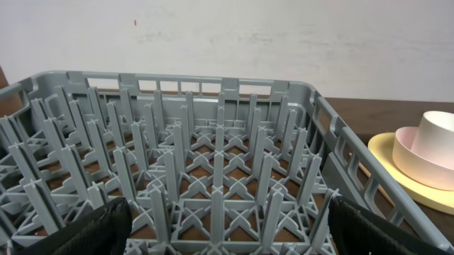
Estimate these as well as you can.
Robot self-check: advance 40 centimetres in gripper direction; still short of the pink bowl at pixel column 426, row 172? nope
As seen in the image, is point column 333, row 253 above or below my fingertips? below
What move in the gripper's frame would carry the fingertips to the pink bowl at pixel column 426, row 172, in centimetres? 28.6 to the right / 13.0 down / 19.8 forward
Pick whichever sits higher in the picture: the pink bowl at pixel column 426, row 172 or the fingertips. the pink bowl at pixel column 426, row 172
